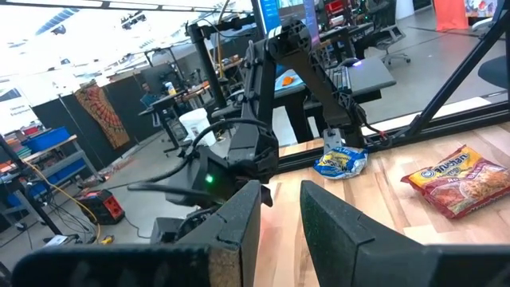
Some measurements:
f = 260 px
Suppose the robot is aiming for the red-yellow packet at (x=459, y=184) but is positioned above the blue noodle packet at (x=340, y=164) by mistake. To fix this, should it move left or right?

Right

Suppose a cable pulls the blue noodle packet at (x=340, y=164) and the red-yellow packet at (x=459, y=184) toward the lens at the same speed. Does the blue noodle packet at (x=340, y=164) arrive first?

No

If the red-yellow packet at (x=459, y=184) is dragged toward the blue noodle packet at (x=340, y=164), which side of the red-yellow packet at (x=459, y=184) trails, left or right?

Right

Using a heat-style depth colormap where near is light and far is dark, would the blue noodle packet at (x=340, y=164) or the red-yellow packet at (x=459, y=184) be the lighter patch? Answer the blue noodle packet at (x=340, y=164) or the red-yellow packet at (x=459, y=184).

The red-yellow packet

